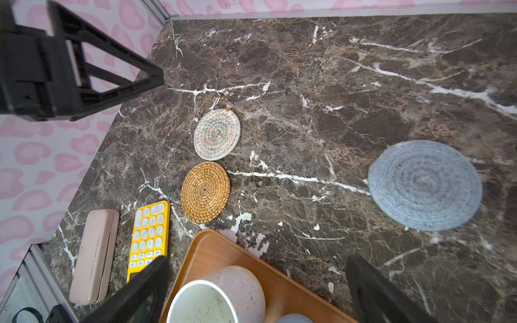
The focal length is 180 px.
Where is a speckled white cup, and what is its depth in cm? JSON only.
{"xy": [225, 296], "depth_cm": 18.2}
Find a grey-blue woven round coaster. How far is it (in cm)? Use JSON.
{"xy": [424, 181], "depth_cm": 22.1}
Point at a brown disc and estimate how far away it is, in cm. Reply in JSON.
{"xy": [205, 190], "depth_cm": 33.6}
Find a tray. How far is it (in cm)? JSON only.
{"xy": [214, 252], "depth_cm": 29.8}
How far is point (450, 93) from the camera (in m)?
0.241
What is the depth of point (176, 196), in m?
0.363
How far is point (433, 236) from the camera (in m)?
0.210
